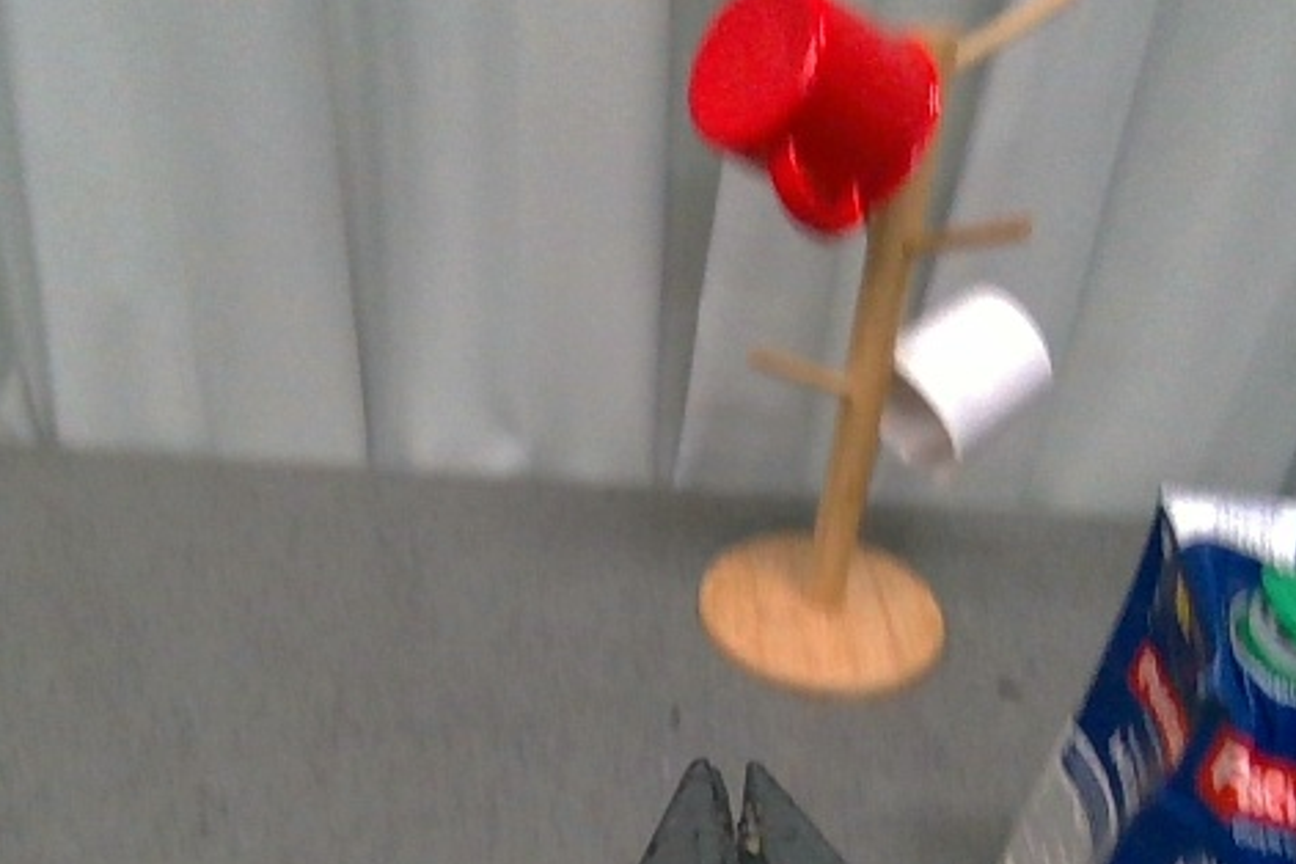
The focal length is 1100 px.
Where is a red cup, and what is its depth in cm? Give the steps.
Position in the image: (799, 86)
Edge pixels: (725, 10), (907, 174)
Apparent span = sqrt((907 - 725)**2 + (174 - 10)**2) = 245 px
Physical span ~ 9.0 cm
Depth = focal length * physical span / apparent span = 1100 * 9.0 / 245 = 40.4 cm
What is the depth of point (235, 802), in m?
0.460
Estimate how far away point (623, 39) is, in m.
0.550
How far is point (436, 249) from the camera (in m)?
0.622
